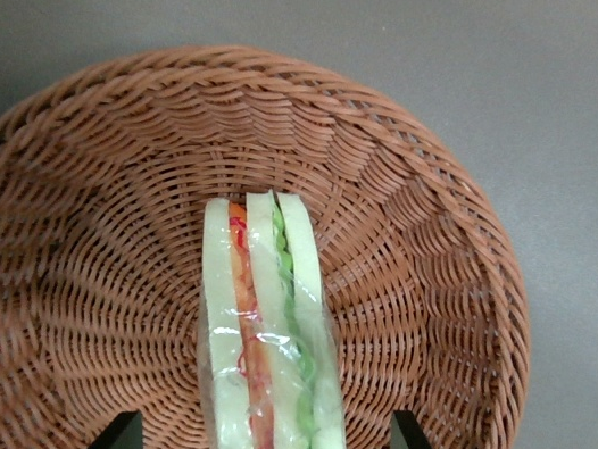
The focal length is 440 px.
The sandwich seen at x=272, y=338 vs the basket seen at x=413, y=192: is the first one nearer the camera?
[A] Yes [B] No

[A]

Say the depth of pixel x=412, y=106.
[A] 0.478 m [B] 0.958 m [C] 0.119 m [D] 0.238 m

[D]

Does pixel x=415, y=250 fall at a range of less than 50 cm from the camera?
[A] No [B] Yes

[B]

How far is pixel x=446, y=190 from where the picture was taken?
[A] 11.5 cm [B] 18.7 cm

[B]

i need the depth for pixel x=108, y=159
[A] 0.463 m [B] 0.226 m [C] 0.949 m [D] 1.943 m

[B]

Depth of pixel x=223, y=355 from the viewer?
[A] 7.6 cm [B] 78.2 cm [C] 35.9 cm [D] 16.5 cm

[D]

